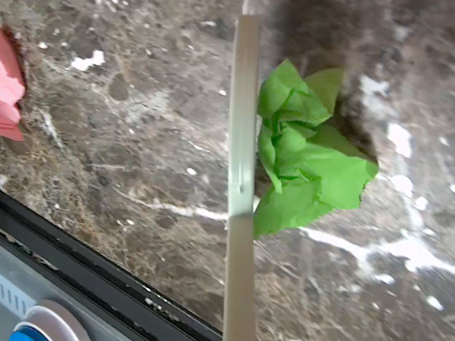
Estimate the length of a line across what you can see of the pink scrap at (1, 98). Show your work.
Real size ≈ 7.3 cm
Edges: (0, 135), (5, 30)
Apparent size = √((5 - 0)² + (135 - 30)²) = 105 px
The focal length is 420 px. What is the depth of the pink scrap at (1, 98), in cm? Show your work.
Distance from the camera = focal length × real size / apparent size = 420 × 7.3 / 105 = 29.2 cm
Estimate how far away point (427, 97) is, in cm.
17.7
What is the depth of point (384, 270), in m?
0.210
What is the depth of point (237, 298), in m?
0.096
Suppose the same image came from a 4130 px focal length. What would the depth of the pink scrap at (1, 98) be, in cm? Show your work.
Distance from the camera = focal length × real size / apparent size = 4130 × 7.3 / 105 = 287.1 cm
